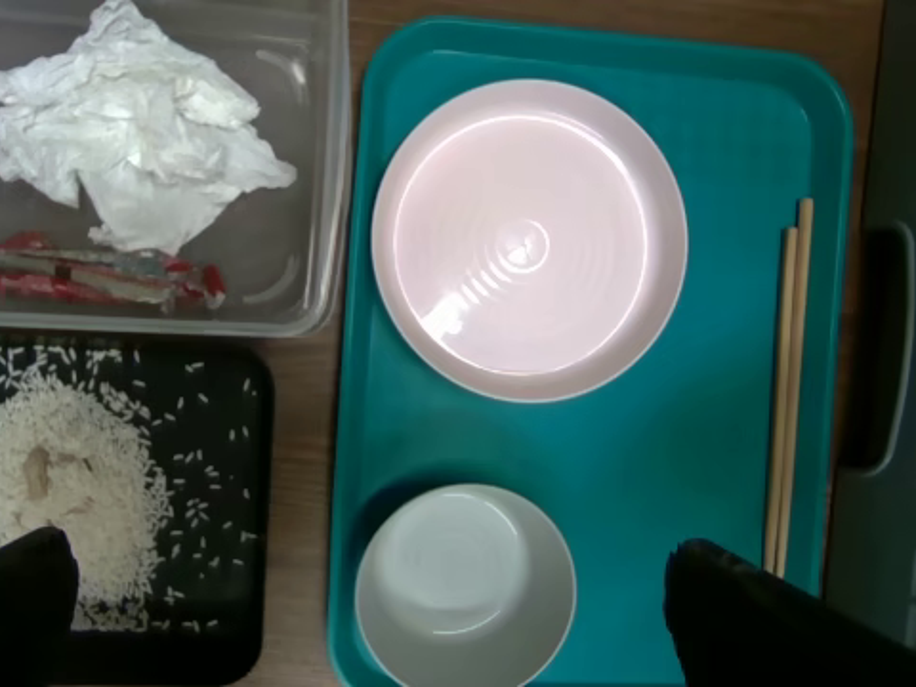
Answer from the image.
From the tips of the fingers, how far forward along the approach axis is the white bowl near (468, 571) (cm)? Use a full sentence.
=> In the pointing direction, the distance still to close between the jaws and the white bowl near (468, 571) is 20.7 cm.
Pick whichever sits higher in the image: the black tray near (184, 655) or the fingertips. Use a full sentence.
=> In the image, the fingertips appear higher than the black tray near (184, 655).
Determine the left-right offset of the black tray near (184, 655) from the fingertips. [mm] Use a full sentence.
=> The side offset from the fingertips to the black tray near (184, 655) works out to 112 mm left.
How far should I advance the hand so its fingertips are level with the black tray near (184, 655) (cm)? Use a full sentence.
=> Along where the gripper points, the separation between its tips and the black tray near (184, 655) is 17.6 cm.
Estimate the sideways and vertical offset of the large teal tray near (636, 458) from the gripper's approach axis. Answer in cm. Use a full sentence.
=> The alignment correction needed for the large teal tray near (636, 458) in gripper coordinates is 16.5 cm right and 16.2 cm down.
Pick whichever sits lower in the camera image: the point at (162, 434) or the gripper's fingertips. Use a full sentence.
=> In the camera image, the gripper's fingertips appear lower than the point at (162, 434).
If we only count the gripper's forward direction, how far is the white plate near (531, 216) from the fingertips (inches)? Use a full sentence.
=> The forward distance from the fingertips along the approach axis to the white plate near (531, 216) is 11.9 in.
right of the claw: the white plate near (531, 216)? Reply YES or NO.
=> YES
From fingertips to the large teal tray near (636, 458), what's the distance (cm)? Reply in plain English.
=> Straight-line range from the fingertips to the large teal tray near (636, 458): 33.8 cm.
